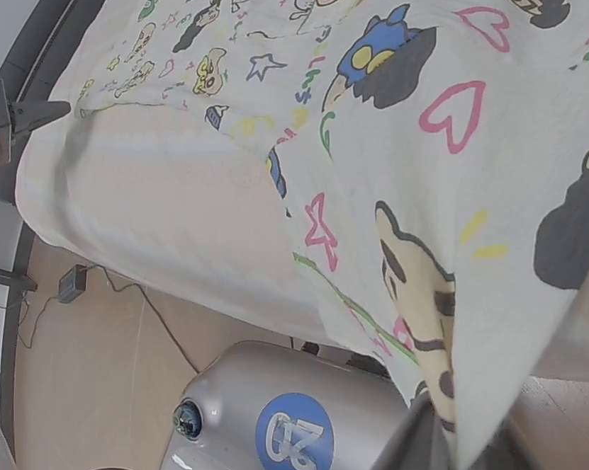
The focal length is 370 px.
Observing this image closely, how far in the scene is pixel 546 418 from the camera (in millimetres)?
409

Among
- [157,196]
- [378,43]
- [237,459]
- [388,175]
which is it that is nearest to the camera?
[388,175]

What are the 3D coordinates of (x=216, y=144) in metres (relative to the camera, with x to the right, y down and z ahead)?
(-0.047, -0.052, 0.221)

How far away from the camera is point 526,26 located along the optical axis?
0.096m

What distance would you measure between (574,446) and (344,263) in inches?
20.53

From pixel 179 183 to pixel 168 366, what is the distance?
2.759ft

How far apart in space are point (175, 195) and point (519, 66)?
0.215 m

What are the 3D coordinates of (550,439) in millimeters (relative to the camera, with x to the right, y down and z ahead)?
(330, 308, 397)

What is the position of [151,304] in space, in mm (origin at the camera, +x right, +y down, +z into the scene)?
(-411, 195, 1085)

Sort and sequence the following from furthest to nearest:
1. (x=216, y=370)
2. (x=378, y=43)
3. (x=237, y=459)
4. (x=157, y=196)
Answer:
1. (x=216, y=370)
2. (x=237, y=459)
3. (x=157, y=196)
4. (x=378, y=43)

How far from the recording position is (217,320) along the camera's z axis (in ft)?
2.908

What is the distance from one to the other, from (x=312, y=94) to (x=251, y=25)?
11.4cm

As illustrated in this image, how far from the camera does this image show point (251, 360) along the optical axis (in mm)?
445

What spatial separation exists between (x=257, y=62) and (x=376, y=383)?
11.96 inches

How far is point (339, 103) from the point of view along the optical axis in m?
0.133

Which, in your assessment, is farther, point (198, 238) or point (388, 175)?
point (198, 238)

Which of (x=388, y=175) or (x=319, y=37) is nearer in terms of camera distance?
(x=388, y=175)

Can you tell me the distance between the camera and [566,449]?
0.379 meters

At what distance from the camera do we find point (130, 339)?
1114 millimetres

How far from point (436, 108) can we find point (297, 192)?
0.223 feet

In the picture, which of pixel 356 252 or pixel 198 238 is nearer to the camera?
pixel 356 252

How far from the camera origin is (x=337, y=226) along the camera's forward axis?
0.126 meters

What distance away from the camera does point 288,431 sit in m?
0.367
